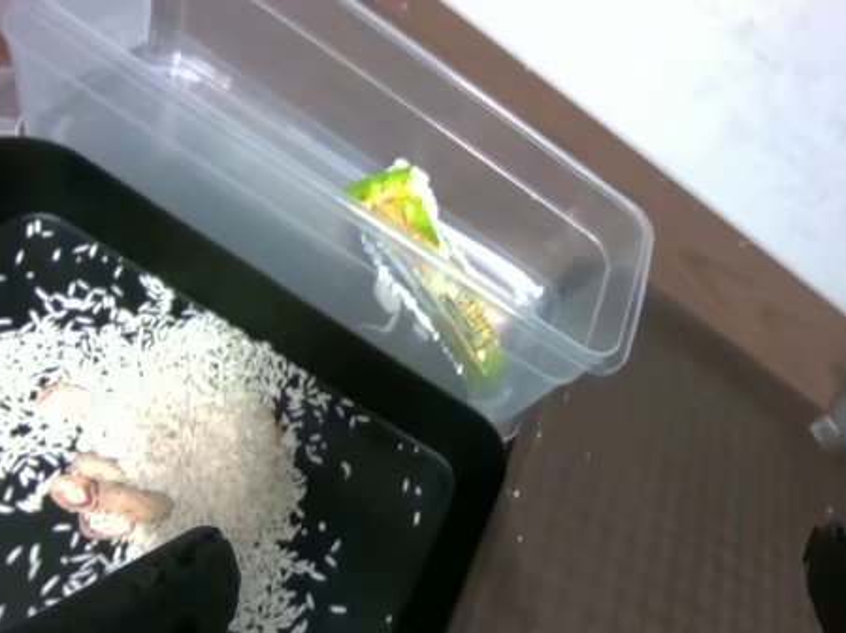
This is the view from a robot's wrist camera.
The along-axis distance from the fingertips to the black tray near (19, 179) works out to 20.8 cm.
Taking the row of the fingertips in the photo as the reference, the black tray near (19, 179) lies above it.
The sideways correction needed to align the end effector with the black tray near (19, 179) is 22.6 cm to the left.
